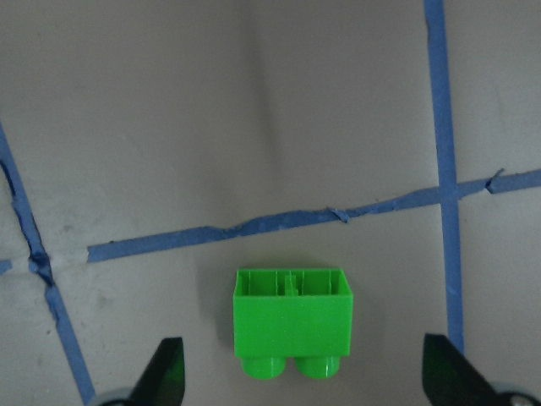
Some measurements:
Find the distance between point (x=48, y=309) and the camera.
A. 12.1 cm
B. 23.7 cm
B. 23.7 cm
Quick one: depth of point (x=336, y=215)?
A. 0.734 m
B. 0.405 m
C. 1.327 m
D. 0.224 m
D. 0.224 m
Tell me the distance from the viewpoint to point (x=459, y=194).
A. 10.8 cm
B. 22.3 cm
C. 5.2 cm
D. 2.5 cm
B. 22.3 cm
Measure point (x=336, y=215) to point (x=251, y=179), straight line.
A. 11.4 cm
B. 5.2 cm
B. 5.2 cm
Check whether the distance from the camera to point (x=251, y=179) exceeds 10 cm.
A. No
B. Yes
B. Yes
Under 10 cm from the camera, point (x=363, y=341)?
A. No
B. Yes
A. No
